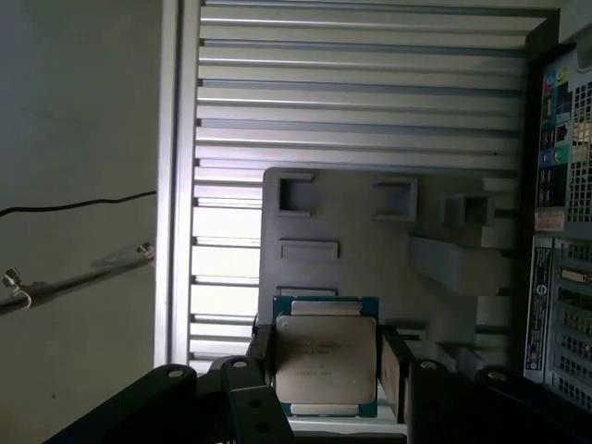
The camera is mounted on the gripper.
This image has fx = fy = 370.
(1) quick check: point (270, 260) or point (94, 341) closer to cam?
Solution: Point (270, 260)
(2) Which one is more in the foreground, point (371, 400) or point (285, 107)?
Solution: Point (371, 400)
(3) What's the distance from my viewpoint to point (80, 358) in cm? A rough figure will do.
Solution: 122 centimeters
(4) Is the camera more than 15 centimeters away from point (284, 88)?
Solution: Yes
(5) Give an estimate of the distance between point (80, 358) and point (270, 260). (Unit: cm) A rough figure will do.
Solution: 119 centimeters
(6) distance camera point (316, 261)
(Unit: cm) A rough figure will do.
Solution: 36 centimeters
